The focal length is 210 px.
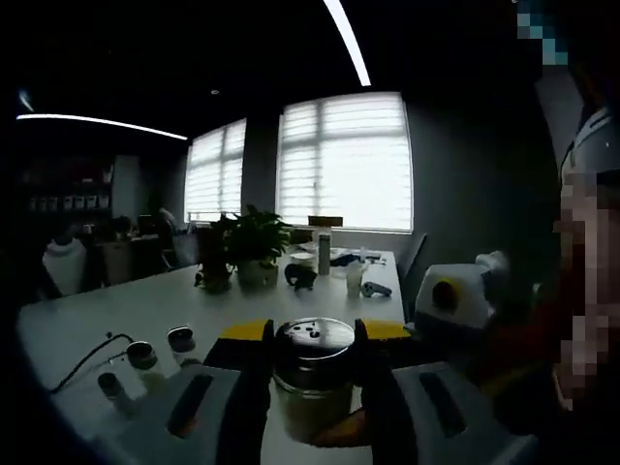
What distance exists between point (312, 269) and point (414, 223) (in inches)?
54.86

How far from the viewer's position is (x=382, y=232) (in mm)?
2212

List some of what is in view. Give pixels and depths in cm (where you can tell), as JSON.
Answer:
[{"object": "potted plant", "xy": [254, 242], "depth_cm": 87.3}, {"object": "metal shaker lid", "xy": [313, 336]}]

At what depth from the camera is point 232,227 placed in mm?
855

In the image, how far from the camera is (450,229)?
71.89 inches

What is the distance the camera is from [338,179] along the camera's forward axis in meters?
2.390

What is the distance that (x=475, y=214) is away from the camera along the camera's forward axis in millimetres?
1686

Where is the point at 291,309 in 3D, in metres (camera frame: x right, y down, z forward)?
(-0.089, 0.278, 0.677)

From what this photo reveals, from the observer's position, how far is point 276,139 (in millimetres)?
2602

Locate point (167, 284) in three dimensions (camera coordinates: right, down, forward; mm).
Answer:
(-714, 258, 759)

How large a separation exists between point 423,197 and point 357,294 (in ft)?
5.315

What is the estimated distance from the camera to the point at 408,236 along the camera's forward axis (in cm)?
210.0

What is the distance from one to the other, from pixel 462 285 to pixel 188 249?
183.3 centimetres

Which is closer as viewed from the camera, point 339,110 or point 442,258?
point 442,258

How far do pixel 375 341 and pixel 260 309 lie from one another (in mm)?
663

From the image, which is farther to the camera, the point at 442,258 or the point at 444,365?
the point at 442,258

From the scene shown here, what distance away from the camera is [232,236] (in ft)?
2.805

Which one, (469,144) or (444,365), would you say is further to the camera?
(469,144)
